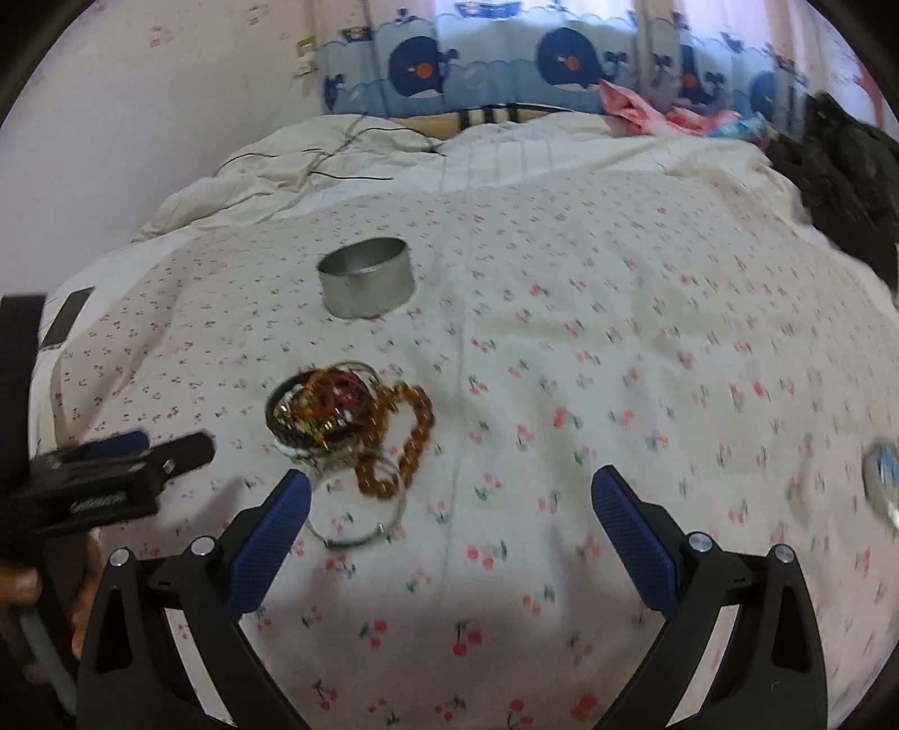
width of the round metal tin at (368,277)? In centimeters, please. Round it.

9 centimeters

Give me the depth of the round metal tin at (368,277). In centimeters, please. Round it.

31 centimeters

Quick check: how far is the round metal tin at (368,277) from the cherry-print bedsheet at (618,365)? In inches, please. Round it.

9 inches

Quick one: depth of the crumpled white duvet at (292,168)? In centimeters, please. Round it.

73 centimeters

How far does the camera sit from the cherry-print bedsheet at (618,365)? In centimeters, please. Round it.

23 centimeters

